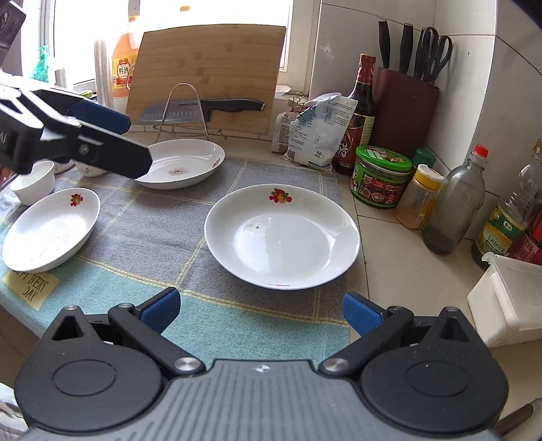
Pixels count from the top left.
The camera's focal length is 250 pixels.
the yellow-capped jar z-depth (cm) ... 32.3
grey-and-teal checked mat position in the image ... (x=152, y=237)
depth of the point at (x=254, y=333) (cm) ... 21.4
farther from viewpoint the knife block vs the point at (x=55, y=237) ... knife block
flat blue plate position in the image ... no flat blue plate in view
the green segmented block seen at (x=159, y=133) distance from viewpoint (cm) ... no green segmented block visible
